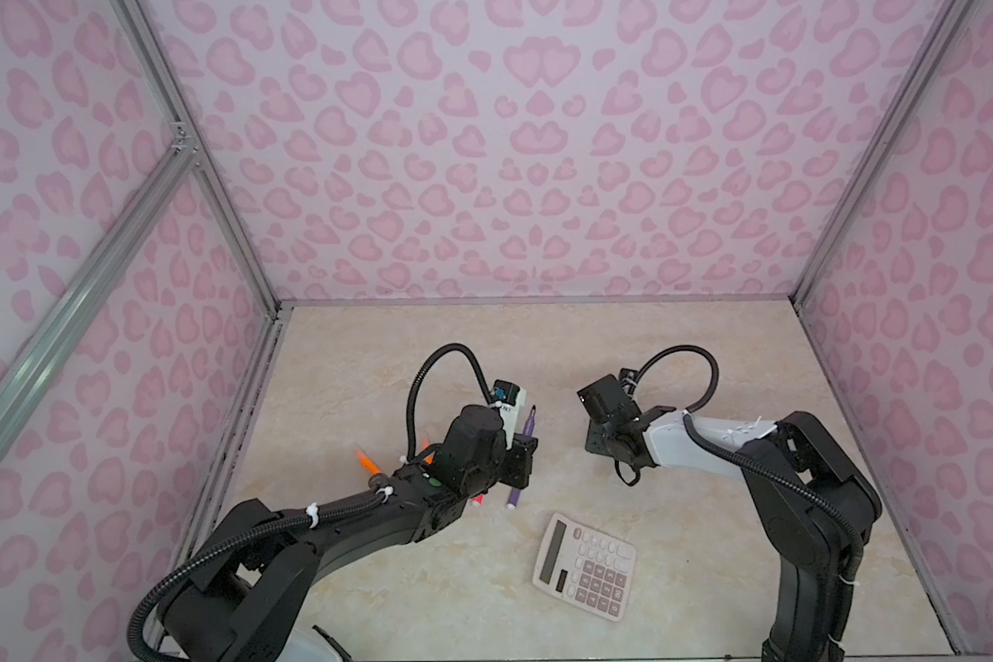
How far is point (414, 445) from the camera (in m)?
0.70
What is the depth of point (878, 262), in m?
1.03
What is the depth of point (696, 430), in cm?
64.4
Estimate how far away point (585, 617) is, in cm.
81.6
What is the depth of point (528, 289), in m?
1.25
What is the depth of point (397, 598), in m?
0.84
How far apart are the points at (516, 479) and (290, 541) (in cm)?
36.7
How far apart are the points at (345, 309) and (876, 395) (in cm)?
108.2
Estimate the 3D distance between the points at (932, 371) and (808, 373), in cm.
22.8
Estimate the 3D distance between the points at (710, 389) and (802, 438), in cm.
19.4
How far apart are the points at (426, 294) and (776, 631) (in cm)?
91.2
